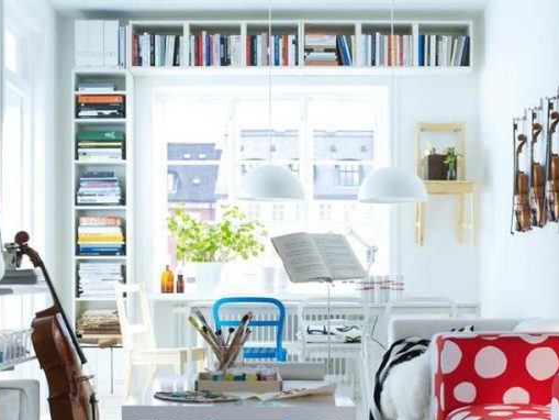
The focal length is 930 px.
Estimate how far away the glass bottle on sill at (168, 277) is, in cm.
678.1
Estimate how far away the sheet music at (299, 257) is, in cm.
437.1
